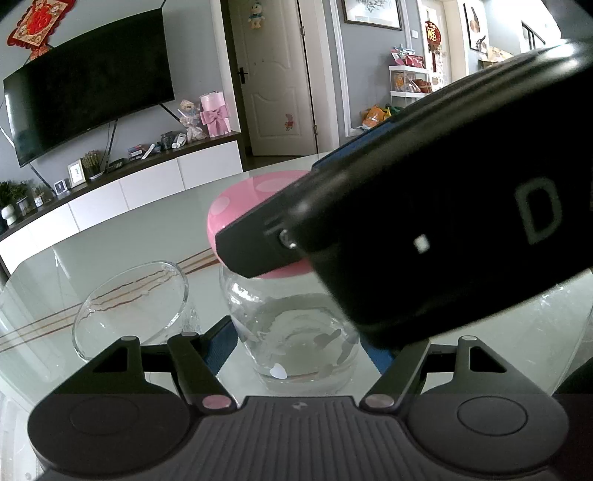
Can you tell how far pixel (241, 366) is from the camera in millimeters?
184 millimetres
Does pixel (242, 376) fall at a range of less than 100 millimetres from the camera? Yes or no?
no
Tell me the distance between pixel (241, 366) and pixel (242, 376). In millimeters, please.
9 millimetres
